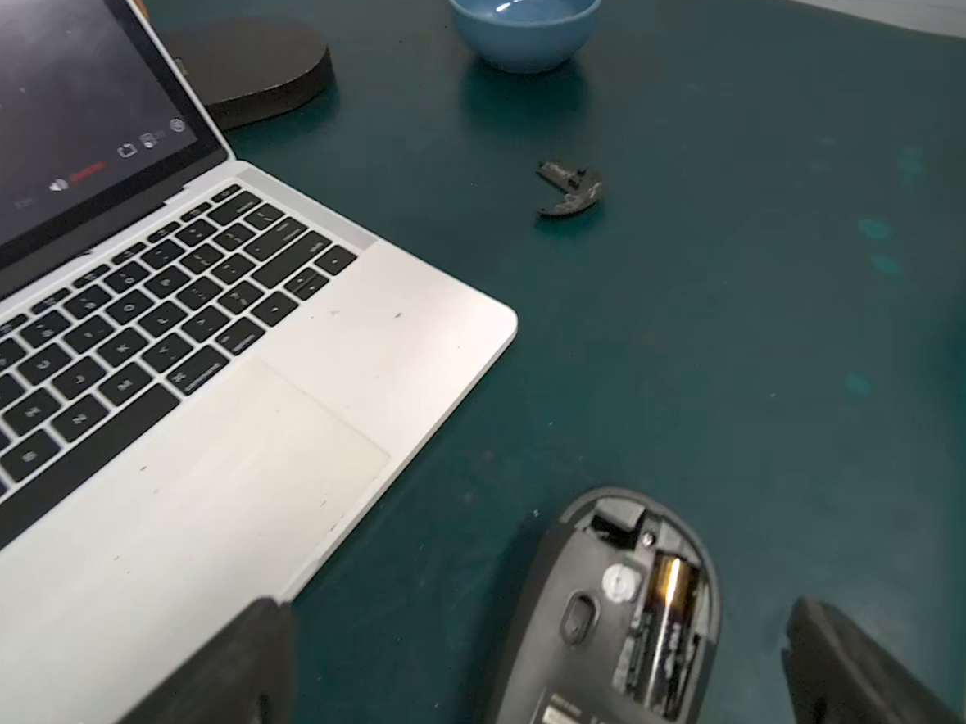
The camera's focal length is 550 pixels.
### do i go right to grab the silver laptop? Answer yes or no.
No.

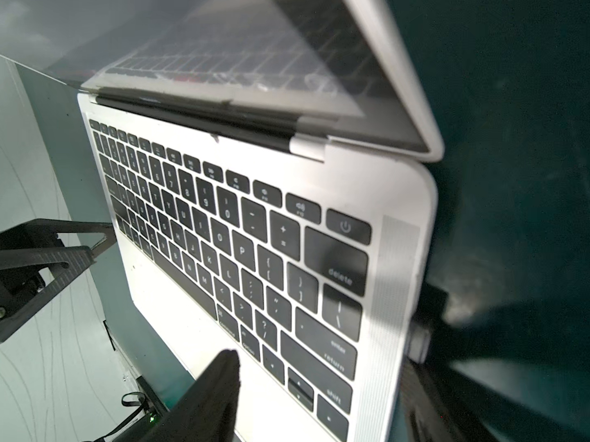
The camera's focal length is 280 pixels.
### do i go right to grab the silver laptop? Answer yes or no.
No.

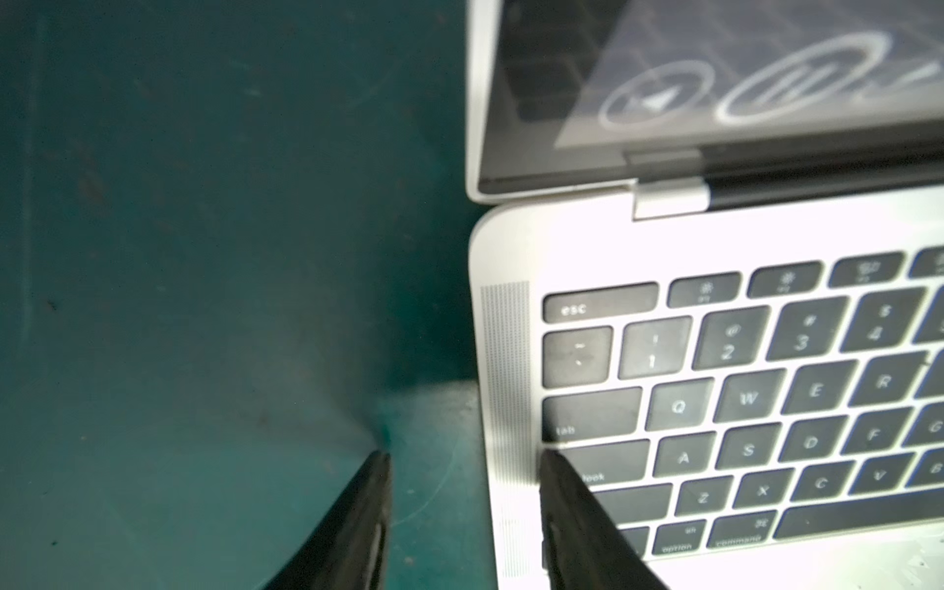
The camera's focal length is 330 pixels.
### do i go right to grab the silver laptop? Answer yes or no.
Yes.

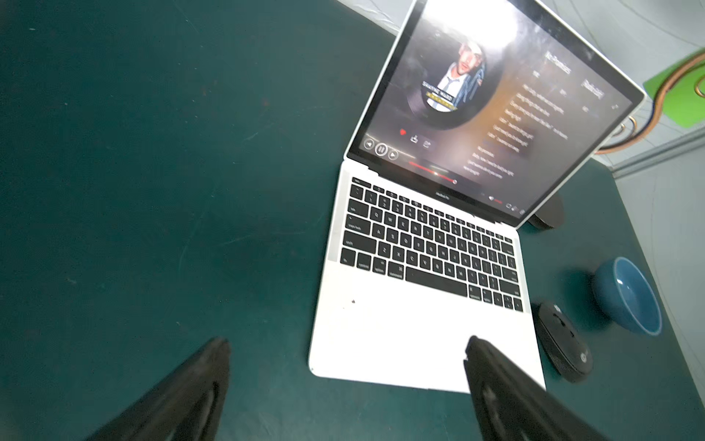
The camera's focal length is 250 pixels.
### do i go right to grab the silver laptop? Answer yes or no.
Yes.

